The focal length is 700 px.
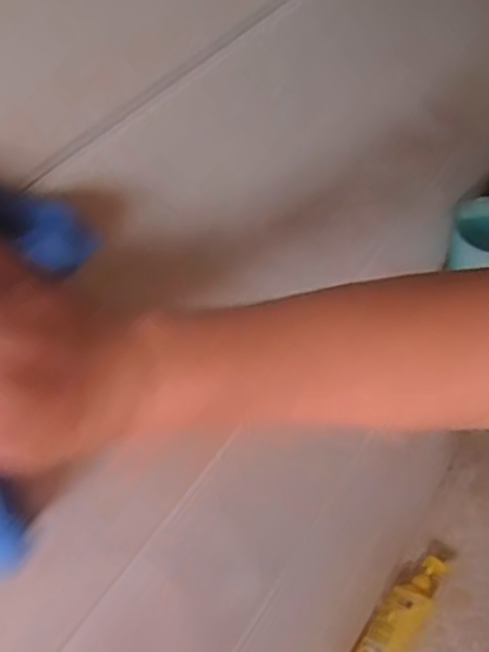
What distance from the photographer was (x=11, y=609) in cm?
126.1

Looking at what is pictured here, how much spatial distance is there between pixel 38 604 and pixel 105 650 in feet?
0.479

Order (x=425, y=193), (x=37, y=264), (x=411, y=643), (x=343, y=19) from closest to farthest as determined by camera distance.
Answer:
(x=37, y=264), (x=343, y=19), (x=425, y=193), (x=411, y=643)

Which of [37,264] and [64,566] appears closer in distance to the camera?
[37,264]

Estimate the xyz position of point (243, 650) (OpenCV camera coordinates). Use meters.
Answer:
(-0.001, 0.590, 1.365)

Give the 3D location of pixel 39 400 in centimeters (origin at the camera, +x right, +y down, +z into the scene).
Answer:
(-7.8, 2.8, 27.6)

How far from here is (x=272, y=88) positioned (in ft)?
2.891

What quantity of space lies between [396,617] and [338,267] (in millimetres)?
633

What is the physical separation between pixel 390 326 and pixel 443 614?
3.619 ft

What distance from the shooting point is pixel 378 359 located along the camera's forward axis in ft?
1.052

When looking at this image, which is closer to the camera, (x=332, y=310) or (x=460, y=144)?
(x=332, y=310)

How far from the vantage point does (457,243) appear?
2.620ft

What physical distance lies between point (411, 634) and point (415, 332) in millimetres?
1073

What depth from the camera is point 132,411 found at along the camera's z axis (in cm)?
30.6

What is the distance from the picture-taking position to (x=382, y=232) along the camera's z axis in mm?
980

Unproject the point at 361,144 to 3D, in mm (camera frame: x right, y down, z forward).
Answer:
(162, -253, 949)

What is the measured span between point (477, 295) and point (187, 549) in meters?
1.134

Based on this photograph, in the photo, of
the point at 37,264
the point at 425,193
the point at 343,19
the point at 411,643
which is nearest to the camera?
the point at 37,264

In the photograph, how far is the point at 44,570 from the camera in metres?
1.299

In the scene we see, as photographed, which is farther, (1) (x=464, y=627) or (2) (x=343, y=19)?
(1) (x=464, y=627)

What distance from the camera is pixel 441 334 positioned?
0.316 m

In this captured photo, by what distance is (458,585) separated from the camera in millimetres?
1298

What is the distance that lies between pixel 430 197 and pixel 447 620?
2.469 feet
